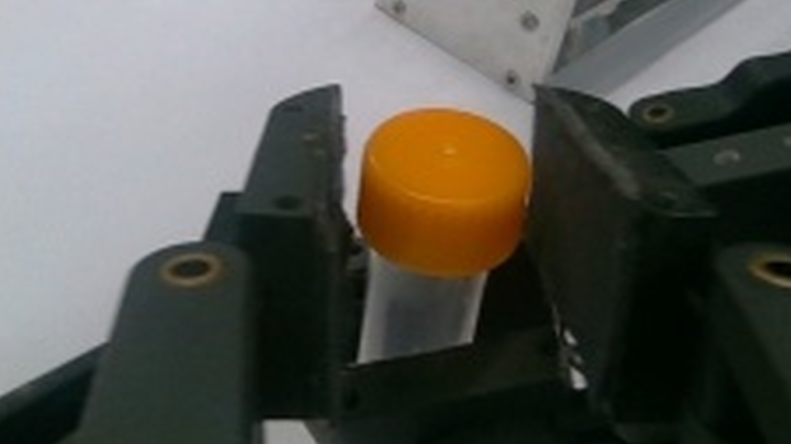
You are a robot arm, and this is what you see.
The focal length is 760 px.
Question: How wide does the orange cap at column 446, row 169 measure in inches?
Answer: 0.8 inches.

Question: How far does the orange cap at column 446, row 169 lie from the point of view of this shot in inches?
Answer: 3.8 inches.

